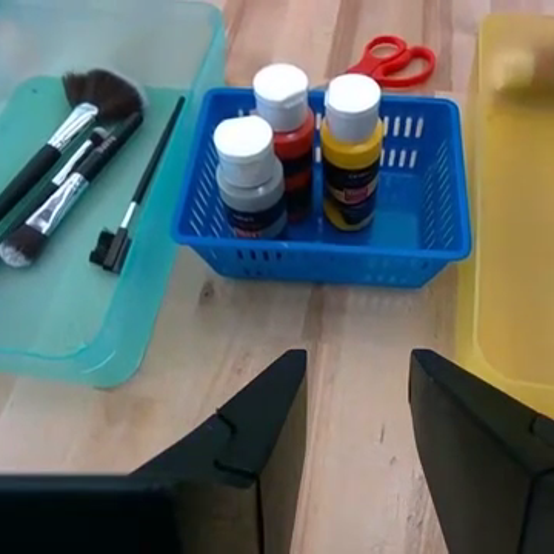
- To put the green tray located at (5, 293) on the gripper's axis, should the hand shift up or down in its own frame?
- Down.
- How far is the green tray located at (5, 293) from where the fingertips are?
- Around 27.7 cm.
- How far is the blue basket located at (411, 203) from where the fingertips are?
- Around 24.0 cm.
